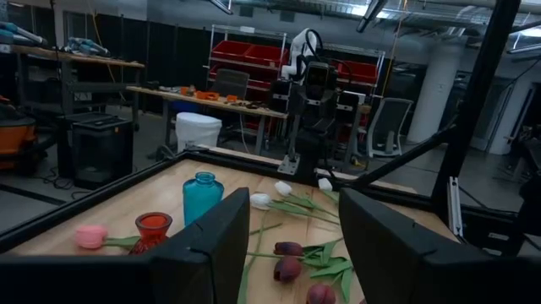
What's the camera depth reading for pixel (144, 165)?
~277 centimeters.

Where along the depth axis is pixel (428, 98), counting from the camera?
~452 centimeters.

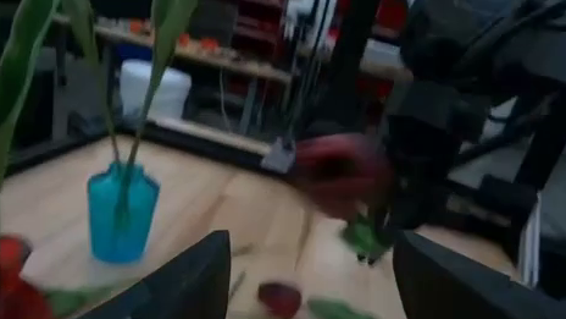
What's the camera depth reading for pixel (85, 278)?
~37 centimeters.

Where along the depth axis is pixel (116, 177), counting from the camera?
~39 centimeters.

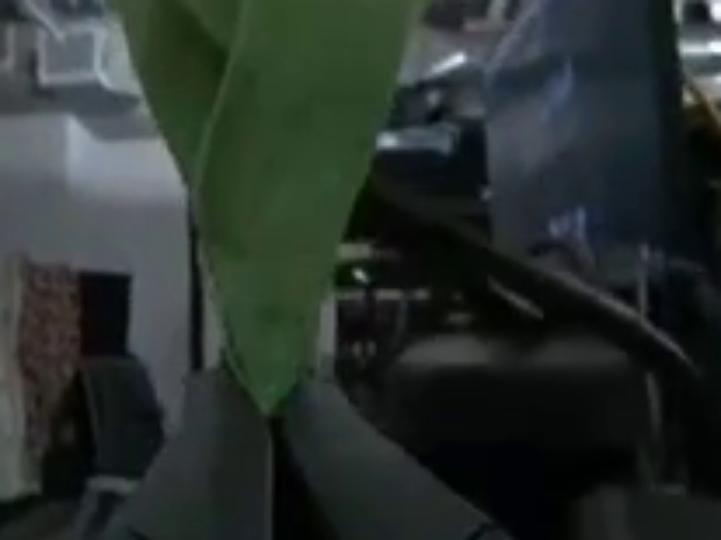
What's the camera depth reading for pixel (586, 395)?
~27 centimeters.

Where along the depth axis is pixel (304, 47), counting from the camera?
~11 centimeters.

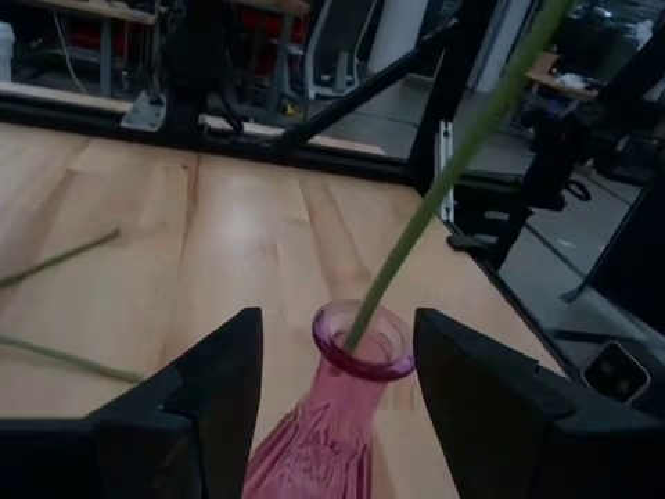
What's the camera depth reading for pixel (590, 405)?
~6 centimeters.

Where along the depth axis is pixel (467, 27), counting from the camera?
~61 centimeters.

